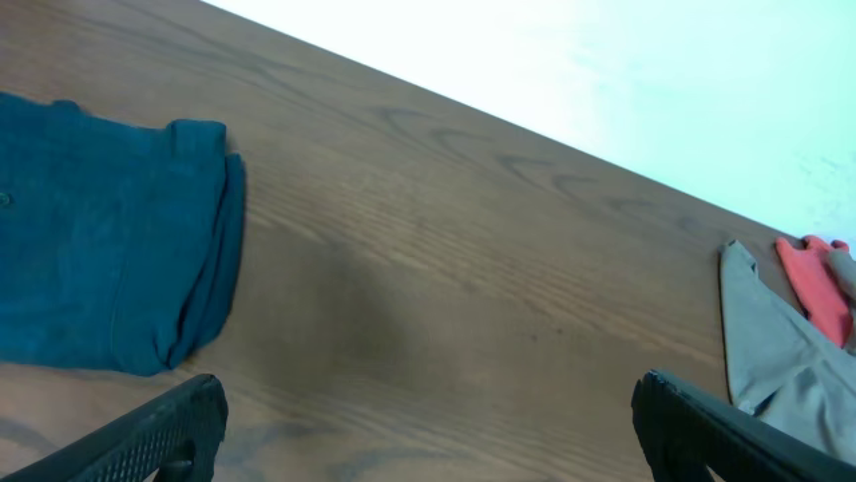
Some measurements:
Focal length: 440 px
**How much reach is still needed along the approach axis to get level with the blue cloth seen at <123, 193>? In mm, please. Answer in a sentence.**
The approach depth from the fingertips to the blue cloth seen at <123, 193> is about 301 mm.

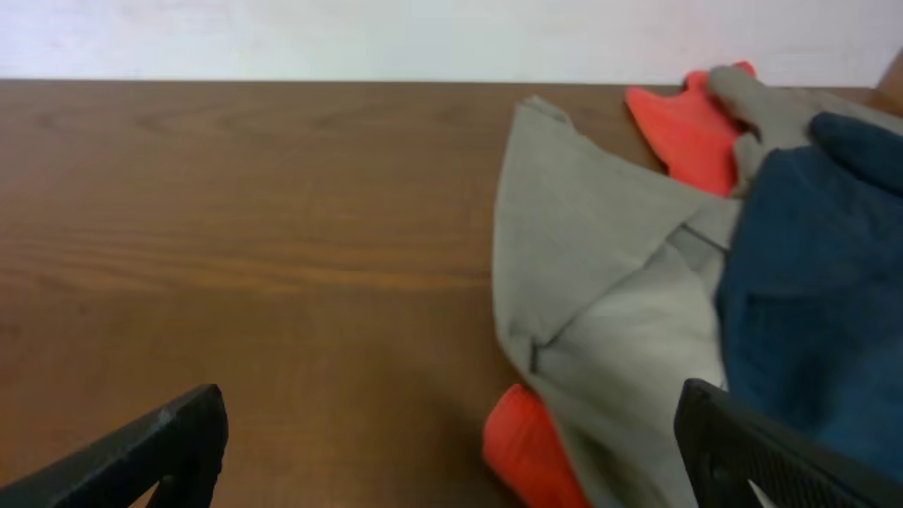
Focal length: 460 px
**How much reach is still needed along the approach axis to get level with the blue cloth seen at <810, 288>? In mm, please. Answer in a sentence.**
The approach depth from the fingertips to the blue cloth seen at <810, 288> is about 182 mm.

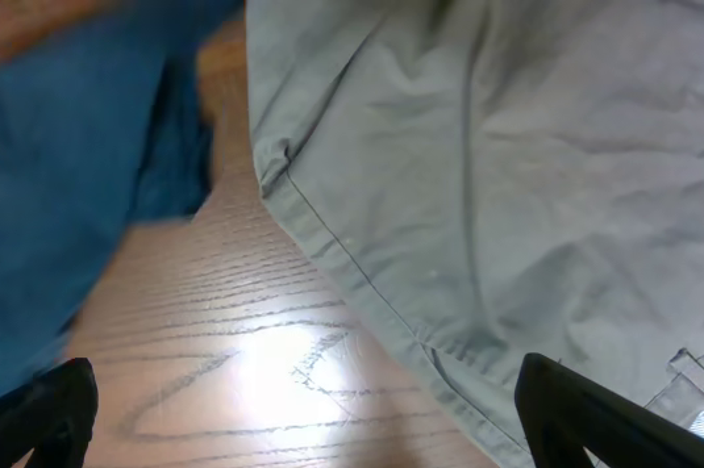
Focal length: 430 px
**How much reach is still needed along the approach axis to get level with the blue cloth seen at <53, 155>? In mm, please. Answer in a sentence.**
The approach depth from the fingertips to the blue cloth seen at <53, 155> is about 191 mm.

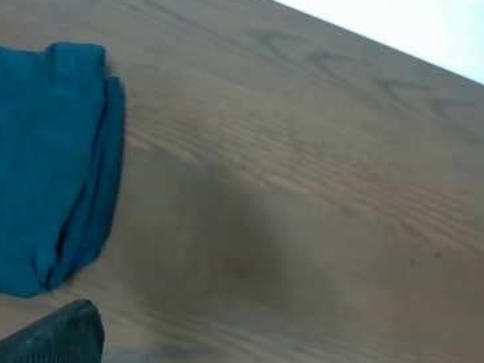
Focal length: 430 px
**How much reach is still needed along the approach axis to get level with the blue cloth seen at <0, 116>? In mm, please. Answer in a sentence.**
The approach depth from the fingertips to the blue cloth seen at <0, 116> is about 301 mm.

